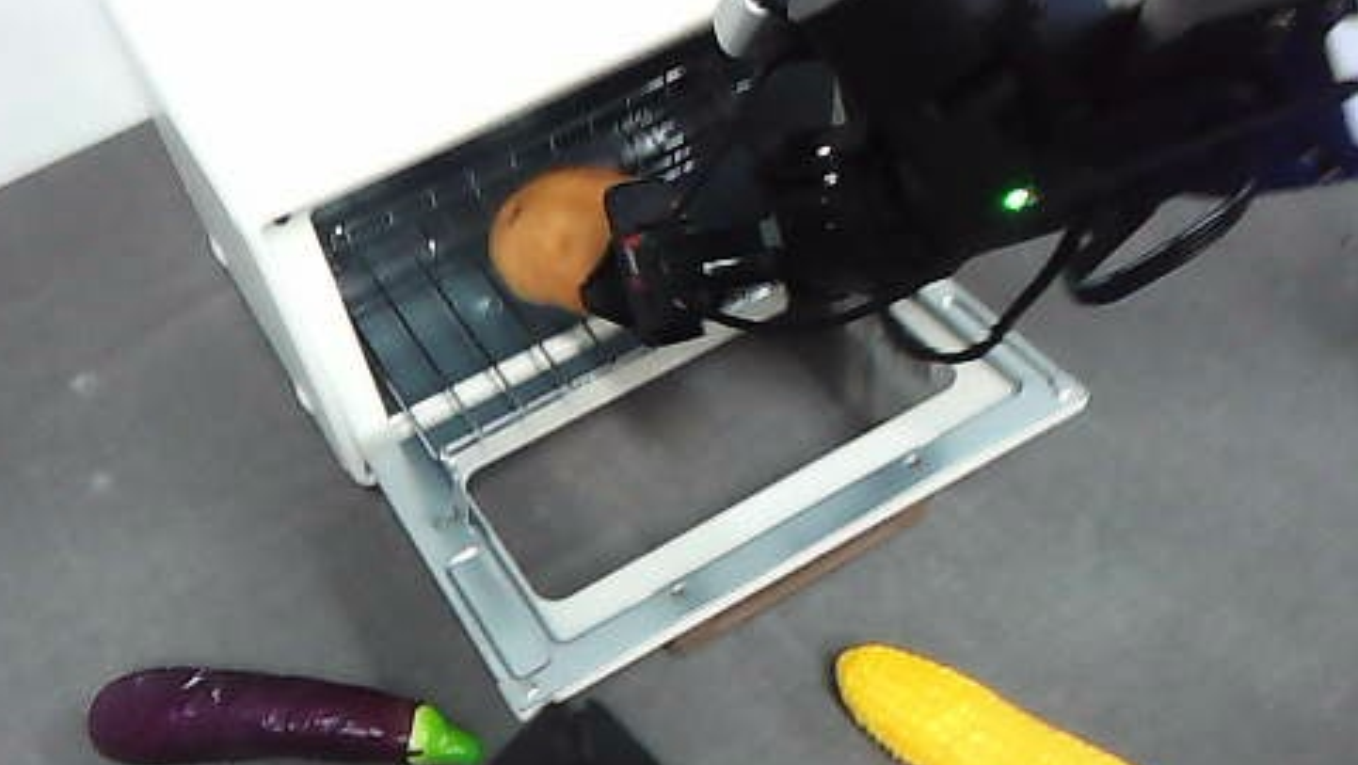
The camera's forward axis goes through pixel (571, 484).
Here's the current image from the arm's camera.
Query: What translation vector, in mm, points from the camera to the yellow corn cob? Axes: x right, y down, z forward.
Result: (163, 106, 487)
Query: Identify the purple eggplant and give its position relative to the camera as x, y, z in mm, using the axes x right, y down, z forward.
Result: (-132, 97, 540)
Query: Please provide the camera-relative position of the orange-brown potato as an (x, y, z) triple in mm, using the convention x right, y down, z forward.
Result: (-6, -103, 533)
